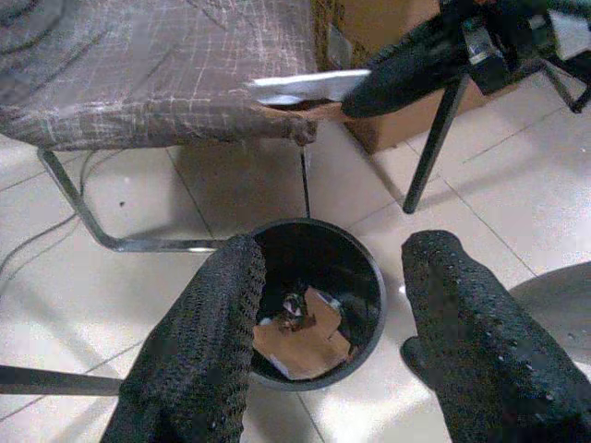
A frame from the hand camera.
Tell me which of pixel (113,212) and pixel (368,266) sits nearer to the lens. pixel (368,266)
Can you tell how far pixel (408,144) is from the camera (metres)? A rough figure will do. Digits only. 0.95
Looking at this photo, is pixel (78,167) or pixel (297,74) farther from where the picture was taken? pixel (78,167)
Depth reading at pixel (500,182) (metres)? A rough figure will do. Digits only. 0.89
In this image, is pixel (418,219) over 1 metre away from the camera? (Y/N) N
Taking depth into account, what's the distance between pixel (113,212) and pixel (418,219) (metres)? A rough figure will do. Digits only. 0.71
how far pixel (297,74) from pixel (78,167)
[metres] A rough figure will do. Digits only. 0.71
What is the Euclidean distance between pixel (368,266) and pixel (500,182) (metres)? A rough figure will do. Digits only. 0.53
